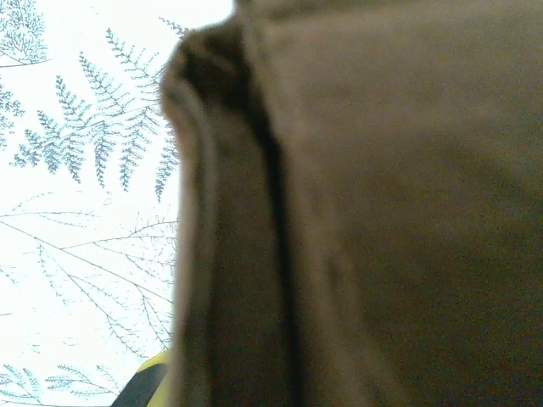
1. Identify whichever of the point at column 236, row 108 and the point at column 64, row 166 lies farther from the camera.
the point at column 64, row 166
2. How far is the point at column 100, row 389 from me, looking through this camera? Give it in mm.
about 152 millimeters
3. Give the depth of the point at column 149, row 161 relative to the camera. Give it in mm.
about 168 millimeters
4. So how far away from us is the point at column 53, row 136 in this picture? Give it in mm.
about 172 millimeters
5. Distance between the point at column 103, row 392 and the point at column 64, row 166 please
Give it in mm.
about 112 millimeters
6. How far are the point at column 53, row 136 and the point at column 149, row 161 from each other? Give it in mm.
about 55 millimeters
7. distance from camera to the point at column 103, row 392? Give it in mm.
about 152 millimeters
